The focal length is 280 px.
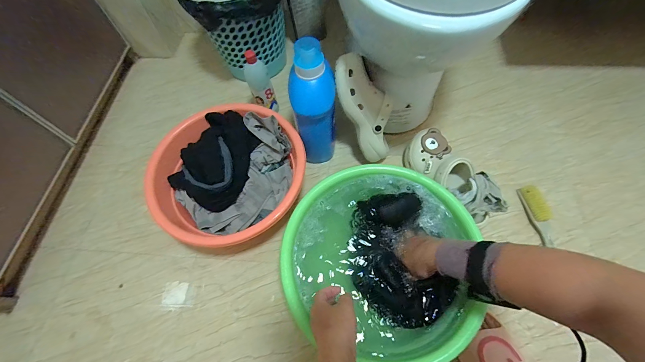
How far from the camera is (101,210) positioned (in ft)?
2.24

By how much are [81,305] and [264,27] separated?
0.77 m

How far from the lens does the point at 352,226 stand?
558 mm

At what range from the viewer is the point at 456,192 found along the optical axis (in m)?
0.62

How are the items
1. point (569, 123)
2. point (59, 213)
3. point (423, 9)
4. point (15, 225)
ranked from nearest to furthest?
point (423, 9) → point (15, 225) → point (59, 213) → point (569, 123)

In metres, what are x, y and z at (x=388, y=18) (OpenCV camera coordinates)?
(0.105, -0.257, 0.438)

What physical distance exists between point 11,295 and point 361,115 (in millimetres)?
875

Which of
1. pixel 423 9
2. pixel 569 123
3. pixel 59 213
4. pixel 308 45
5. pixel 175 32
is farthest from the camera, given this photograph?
pixel 175 32

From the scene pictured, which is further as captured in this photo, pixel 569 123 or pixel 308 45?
pixel 569 123

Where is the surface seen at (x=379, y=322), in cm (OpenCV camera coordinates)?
(9.8, 24.6, 48.2)

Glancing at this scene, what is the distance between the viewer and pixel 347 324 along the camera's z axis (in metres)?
0.39

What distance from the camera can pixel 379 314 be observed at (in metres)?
0.49

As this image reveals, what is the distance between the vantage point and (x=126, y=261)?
0.64 m

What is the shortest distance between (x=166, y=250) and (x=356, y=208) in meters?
0.46

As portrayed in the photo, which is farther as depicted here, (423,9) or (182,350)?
(182,350)

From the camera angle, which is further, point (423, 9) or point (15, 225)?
point (15, 225)

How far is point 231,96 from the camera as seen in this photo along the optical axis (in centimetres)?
82.5

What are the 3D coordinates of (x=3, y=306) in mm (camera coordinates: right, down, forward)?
(-689, 271, 599)

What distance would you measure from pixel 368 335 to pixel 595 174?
0.69 m

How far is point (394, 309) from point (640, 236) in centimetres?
58.8

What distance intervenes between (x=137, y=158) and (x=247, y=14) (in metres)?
0.47

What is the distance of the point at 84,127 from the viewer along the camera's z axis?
2.425ft

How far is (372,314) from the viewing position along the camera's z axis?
0.49 m
